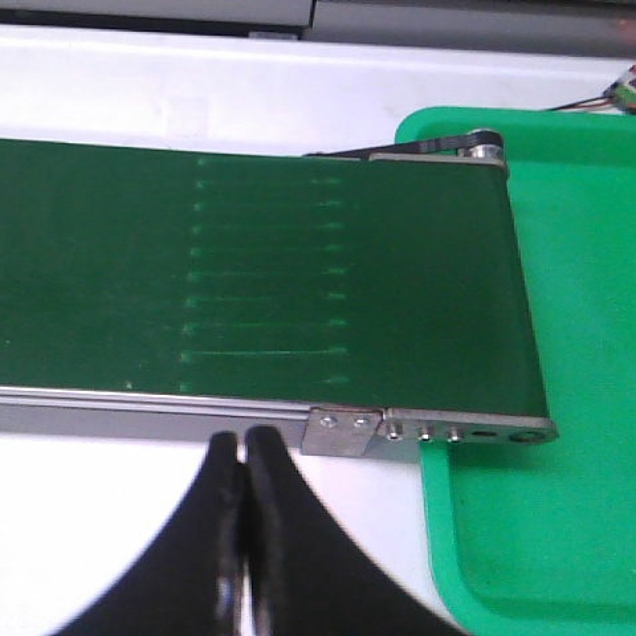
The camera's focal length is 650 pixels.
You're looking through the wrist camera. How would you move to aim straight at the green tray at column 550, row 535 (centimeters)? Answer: You'd go 15.6 centimetres right and 16.1 centimetres down.
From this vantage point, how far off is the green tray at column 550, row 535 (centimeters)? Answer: It's 34.0 centimetres away.
